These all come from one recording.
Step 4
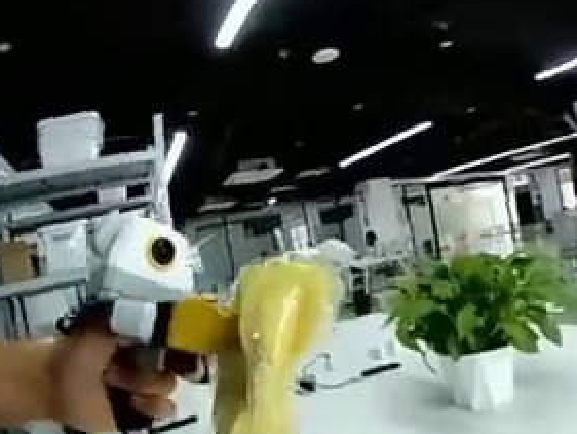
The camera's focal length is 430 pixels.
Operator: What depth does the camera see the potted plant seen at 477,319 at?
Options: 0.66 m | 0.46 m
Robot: 0.66 m
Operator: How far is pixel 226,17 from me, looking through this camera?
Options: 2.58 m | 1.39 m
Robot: 2.58 m
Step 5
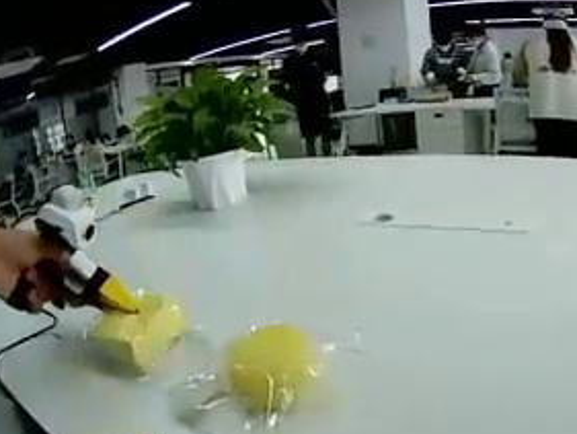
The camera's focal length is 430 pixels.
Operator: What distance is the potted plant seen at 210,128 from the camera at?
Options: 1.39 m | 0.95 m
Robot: 0.95 m
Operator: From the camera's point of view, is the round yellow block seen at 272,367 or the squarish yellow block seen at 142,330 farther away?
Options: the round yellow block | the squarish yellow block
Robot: the squarish yellow block
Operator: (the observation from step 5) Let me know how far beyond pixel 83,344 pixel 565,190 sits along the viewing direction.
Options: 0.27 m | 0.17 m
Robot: 0.27 m
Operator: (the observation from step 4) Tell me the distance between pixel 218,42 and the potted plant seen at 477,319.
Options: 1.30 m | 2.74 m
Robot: 2.74 m
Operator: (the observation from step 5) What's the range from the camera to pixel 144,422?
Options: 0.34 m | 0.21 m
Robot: 0.34 m
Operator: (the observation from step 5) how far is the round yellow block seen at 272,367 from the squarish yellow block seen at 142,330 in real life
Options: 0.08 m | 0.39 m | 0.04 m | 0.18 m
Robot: 0.18 m
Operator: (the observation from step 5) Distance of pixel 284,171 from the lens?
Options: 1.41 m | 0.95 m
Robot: 1.41 m
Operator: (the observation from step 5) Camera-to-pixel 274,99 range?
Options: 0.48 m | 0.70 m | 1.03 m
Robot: 1.03 m
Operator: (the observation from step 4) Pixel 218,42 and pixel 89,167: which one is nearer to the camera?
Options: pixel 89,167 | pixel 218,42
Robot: pixel 89,167
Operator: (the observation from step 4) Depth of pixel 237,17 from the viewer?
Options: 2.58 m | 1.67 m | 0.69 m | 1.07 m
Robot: 2.58 m
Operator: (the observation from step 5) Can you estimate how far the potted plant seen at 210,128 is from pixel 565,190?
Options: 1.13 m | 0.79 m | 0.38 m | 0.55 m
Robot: 0.79 m
